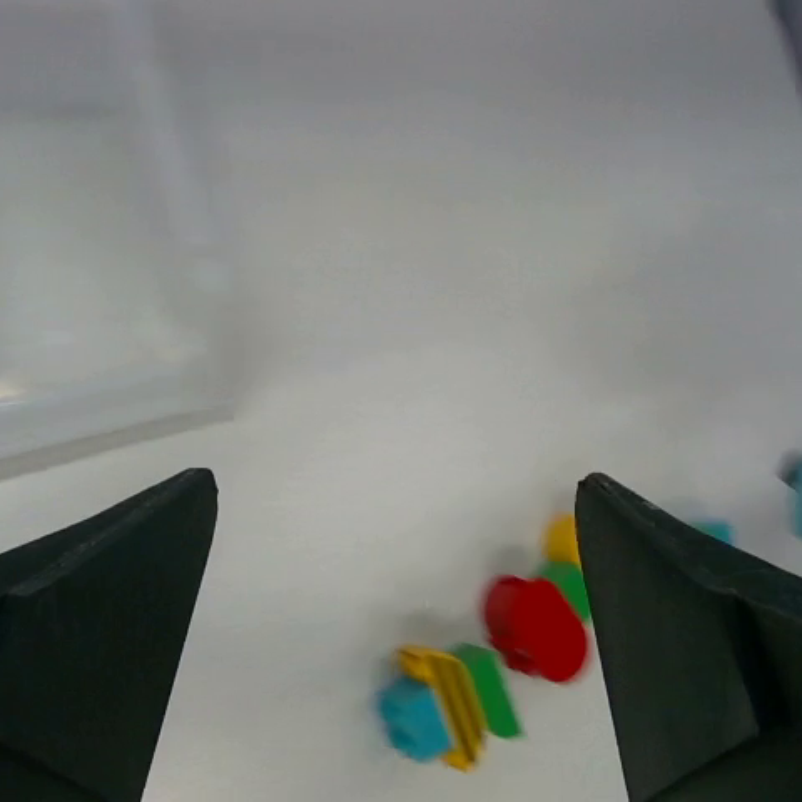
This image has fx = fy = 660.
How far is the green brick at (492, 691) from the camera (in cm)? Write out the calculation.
Real size ≈ 5.1 cm
Opposite edges: (471, 646), (514, 736)
Size in the image = sqrt((514 - 471)^2 + (736 - 646)^2) = 100 px
Distance = focal length * real size / size in the image = 660 * 5.1 / 100 = 33.7 cm
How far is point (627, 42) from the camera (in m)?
0.52
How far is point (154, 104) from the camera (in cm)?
34.8
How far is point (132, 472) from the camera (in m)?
0.31
